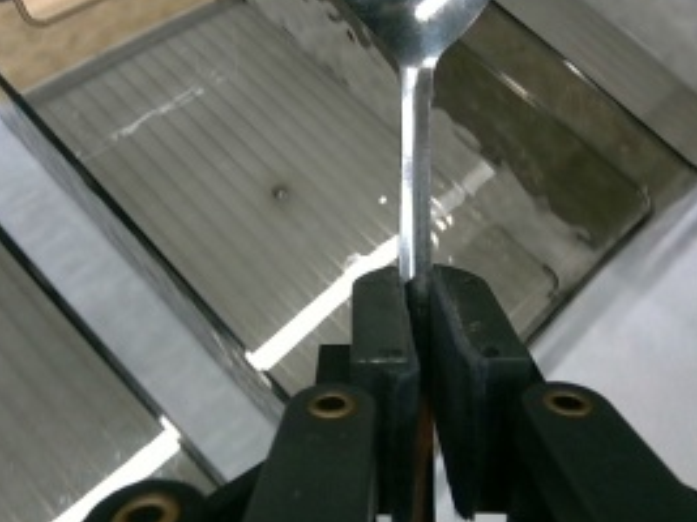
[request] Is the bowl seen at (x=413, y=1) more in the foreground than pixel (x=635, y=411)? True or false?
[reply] true
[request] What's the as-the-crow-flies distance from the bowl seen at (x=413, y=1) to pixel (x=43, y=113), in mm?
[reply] ~262 mm
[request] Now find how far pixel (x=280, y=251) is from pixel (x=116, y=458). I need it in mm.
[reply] The distance is about 111 mm.
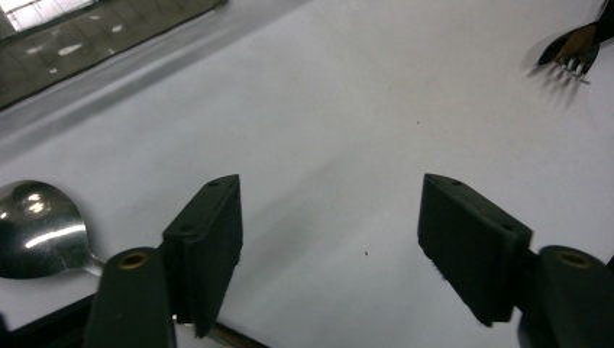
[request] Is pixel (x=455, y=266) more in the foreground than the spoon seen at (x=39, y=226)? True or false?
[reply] true
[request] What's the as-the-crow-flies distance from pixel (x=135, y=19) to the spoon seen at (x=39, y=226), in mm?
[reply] ~101 mm
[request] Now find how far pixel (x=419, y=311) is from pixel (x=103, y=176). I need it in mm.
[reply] The distance is about 152 mm.
